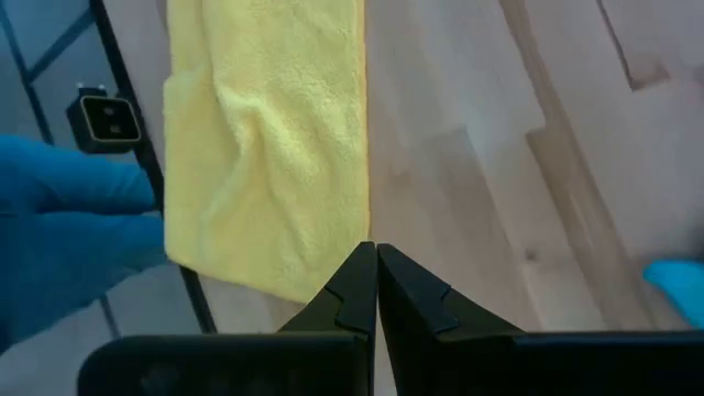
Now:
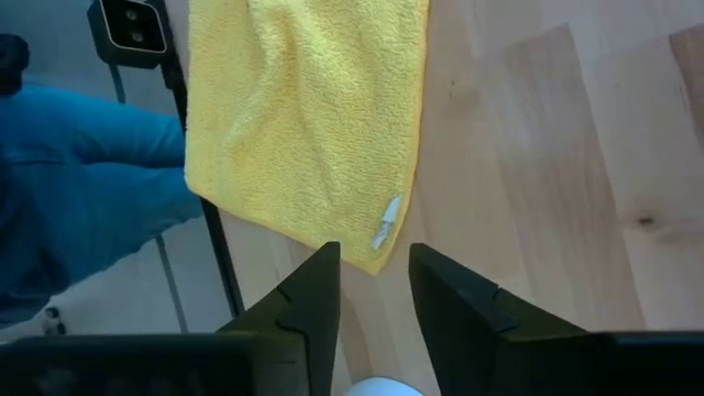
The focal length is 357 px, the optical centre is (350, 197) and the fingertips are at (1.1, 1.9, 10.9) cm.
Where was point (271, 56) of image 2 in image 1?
[243, 148]
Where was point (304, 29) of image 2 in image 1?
[269, 124]
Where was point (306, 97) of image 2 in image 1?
[275, 178]
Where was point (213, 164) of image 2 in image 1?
[193, 234]
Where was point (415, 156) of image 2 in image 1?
[367, 220]
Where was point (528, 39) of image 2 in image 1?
[439, 135]
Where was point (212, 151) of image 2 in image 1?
[191, 223]
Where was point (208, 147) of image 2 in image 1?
[187, 221]
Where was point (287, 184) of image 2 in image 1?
[263, 248]
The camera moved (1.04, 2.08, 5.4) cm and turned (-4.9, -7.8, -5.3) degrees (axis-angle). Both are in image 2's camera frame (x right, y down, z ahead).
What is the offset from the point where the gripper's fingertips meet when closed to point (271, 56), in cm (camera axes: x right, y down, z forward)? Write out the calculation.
In image 1: (243, 148)
Lens distortion: small
Corrected for the turn = (243, 148) rotated by (4.9, 7.8, 5.3) degrees = (299, 111)
Shift in y = 111 - 56 = 55 px
Pixels from centre = 111 - 197 = -86 px
Depth = (focal length * move down - pixels from centre * move ahead) / shift = (357 * 2.08 - (-86) * 5.4) / 55 = (742.56 - (-464.4)) / 55 = 1206.96 / 55 = 21.9 cm
Right of the camera = (x - centre x) * depth / focal length = (271 - 350) * 21.9 / 357 = -4.8 cm
Down from the camera = (y - centre y) * depth / focal length = (56 - 197) * 21.9 / 357 = -8.6 cm
Offset = (right, down, depth) - fingertips = (-4.8, -8.6, 21.9) - (1.1, 1.9, 10.9) = (-5.9, -10.5, 11.0) cm
Is that point where the fingertips would close? no
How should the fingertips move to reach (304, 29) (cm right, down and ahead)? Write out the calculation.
In image 1: (269, 124)
Lens distortion: small
Corrected for the turn = (269, 124) rotated by (4.9, 7.8, 5.3) degrees = (326, 88)
Shift in y = 88 - 29 = 59 px
Pixels from centre = 88 - 197 = -109 px
Depth = (focal length * move down - pixels from centre * move ahead) / shift = (357 * 2.08 - (-109) * 5.4) / 59 = (742.56 - (-588.6)) / 59 = 1331.16 / 59 = 22.6 cm
Right of the camera = (x - centre x) * depth / focal length = (304 - 350) * 22.6 / 357 = -2.9 cm
Down from the camera = (y - centre y) * depth / focal length = (29 - 197) * 22.6 / 357 = -10.6 cm
Offset = (right, down, depth) - fingertips = (-2.9, -10.6, 22.6) - (1.1, 1.9, 10.9) = (-4.0, -12.5, 11.7) cm
Is that point where the fingertips would close? no
